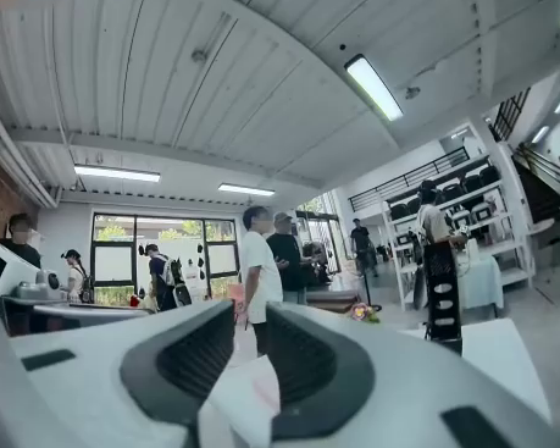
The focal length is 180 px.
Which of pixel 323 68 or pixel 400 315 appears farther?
pixel 400 315

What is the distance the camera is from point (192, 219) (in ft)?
13.79

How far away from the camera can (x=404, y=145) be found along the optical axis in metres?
3.04

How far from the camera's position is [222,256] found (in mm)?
4585

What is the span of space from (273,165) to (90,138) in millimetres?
2887

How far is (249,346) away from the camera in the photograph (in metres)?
2.55

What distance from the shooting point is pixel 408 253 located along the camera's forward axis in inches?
129.26

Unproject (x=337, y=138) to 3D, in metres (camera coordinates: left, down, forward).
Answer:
(-0.964, -1.370, 2.818)

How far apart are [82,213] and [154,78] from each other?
3323 millimetres

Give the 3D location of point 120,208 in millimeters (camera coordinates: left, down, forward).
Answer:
(3352, -304, 3015)

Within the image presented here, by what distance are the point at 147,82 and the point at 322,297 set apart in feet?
15.31

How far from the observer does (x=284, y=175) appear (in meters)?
3.63

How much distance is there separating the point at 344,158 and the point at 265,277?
10.037 feet

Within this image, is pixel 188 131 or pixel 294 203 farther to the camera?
pixel 294 203

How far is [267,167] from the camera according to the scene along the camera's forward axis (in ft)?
10.91

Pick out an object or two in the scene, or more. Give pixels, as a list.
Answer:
- file holder (442, 310)

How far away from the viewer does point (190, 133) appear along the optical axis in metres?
2.02
